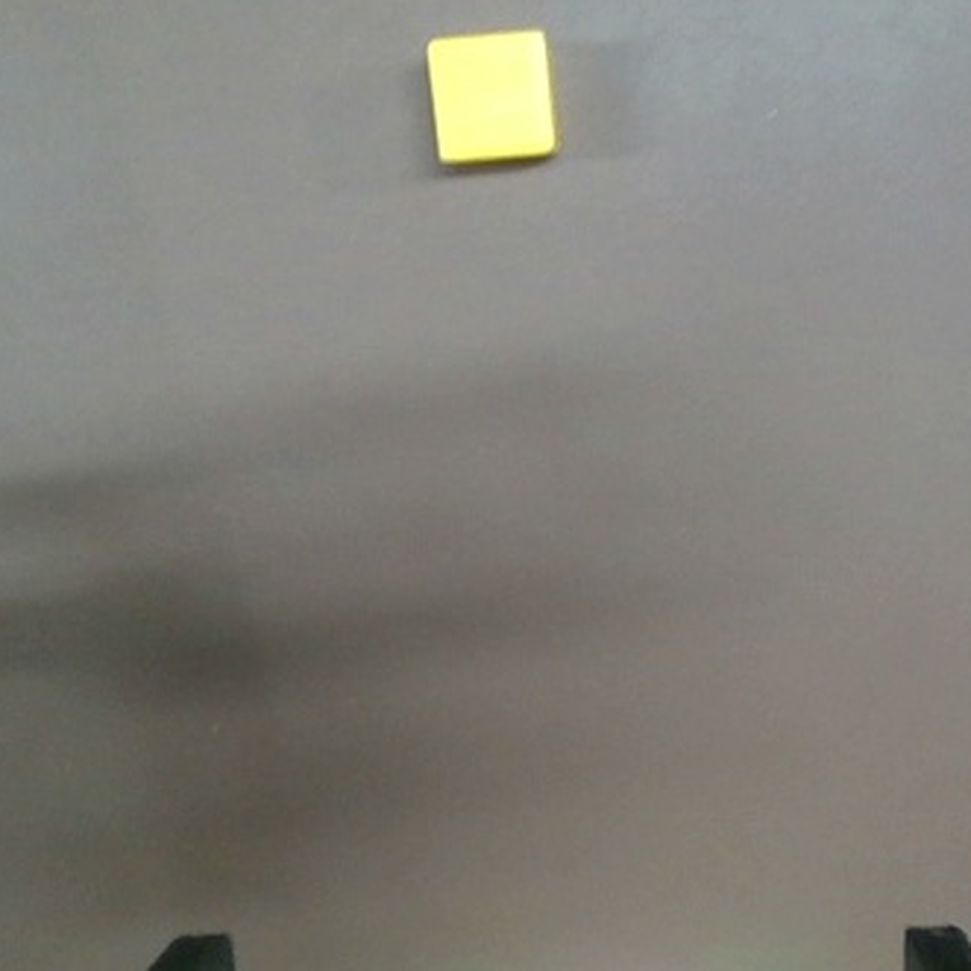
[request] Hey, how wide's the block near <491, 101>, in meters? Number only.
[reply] 0.056
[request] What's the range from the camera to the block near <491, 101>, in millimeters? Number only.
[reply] 495
